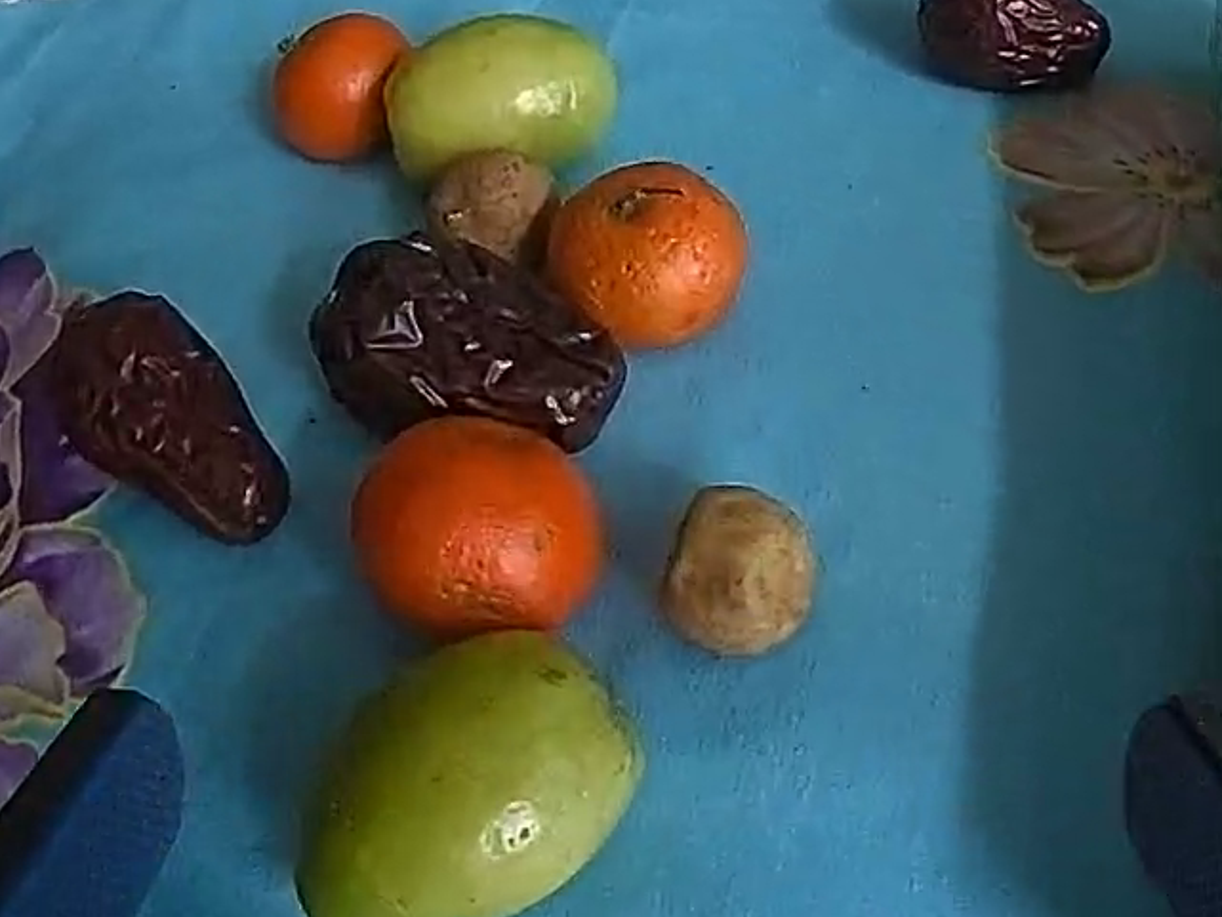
The small tan fruit at (738, 580) is approximately 22 mm in width.
For the green fruit at (483, 771) versus the small tan fruit at (738, 580), the deeper object is the small tan fruit.
